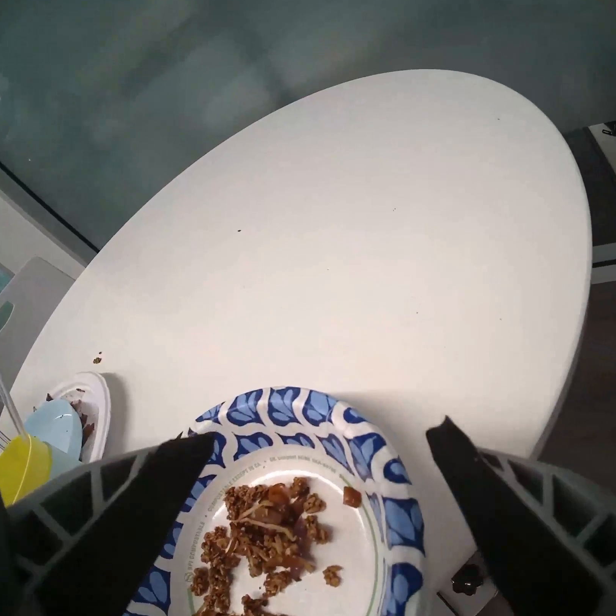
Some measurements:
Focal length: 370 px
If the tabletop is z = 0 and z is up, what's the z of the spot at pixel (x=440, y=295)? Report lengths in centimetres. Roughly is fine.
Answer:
0 centimetres
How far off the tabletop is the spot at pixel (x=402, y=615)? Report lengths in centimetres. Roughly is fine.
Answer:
5 centimetres
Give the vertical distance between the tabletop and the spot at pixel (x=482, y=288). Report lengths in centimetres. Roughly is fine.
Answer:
0 centimetres
